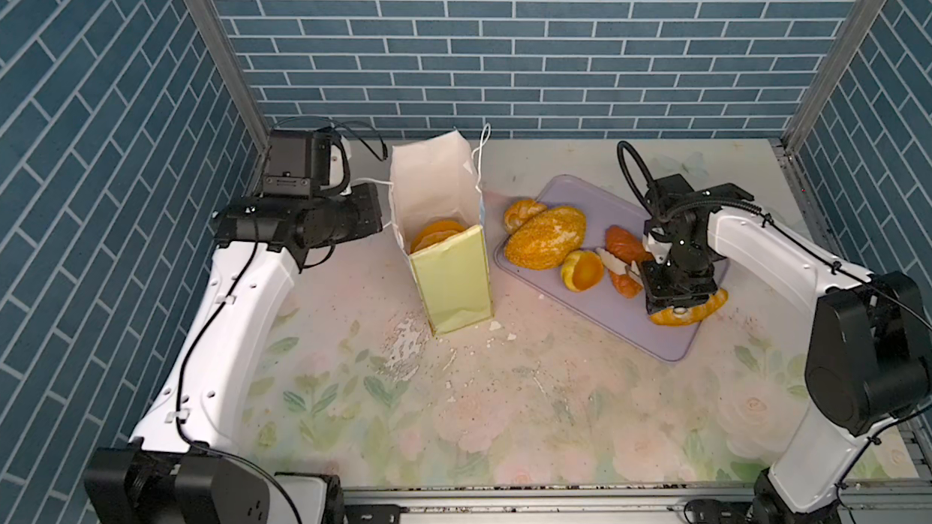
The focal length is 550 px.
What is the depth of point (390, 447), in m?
0.83
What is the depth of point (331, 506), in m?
0.66
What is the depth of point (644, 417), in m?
0.86
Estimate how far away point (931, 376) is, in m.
0.50
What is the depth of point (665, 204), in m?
0.78
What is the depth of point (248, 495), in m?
0.44
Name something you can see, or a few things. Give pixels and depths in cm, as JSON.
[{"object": "white green paper bag", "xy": [436, 179], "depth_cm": 93.2}, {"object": "small golden roll", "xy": [517, 215], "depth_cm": 104.3}]
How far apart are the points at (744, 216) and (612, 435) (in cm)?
41.7
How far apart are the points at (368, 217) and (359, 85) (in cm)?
56.0
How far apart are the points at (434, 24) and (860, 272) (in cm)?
81.9
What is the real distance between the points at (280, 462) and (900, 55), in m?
1.20
